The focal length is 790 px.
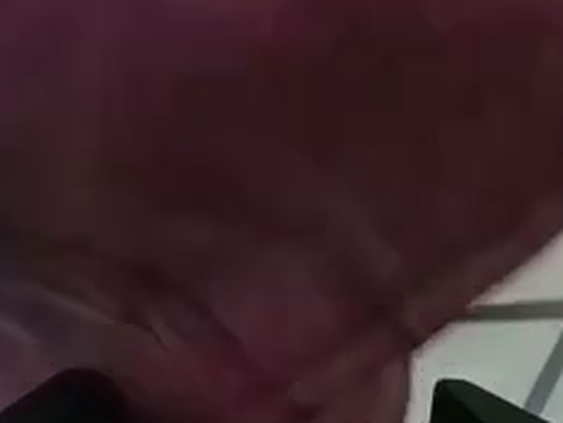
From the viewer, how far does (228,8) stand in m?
0.09

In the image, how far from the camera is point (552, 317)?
93.92 inches

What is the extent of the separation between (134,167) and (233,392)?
0.03 metres

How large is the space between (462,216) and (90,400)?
52 mm

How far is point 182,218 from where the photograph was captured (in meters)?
0.10

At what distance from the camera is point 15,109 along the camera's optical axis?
0.09m

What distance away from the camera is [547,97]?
95 mm

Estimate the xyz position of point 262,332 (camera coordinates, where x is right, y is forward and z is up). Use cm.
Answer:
(-0.3, 9.8, -1.5)

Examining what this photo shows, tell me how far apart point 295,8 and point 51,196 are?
0.04 meters

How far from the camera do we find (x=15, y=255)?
98mm

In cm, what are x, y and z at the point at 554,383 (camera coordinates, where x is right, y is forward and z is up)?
(74.3, 217.1, -47.3)

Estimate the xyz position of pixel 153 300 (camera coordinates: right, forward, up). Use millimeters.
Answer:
(-16, 98, -11)

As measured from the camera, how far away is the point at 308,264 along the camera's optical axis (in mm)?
98

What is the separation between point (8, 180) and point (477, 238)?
0.191 feet

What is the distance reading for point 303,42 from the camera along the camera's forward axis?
0.295 ft

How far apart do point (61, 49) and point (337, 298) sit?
0.146 feet

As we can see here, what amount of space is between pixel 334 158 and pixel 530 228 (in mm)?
26

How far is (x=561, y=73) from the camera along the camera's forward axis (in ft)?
0.31
